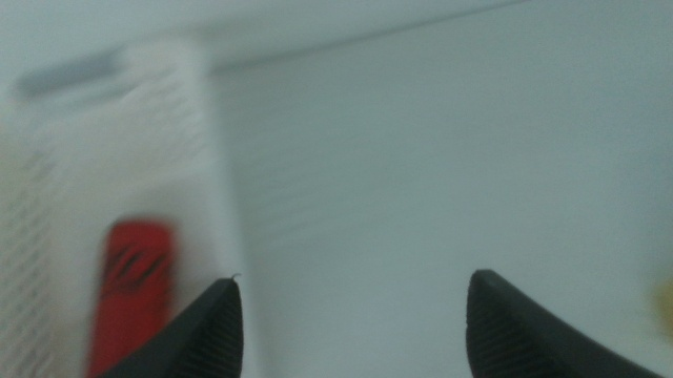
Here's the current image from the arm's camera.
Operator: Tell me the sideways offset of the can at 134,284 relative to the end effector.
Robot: 15.8 centimetres left
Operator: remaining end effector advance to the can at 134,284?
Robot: 21.3 centimetres
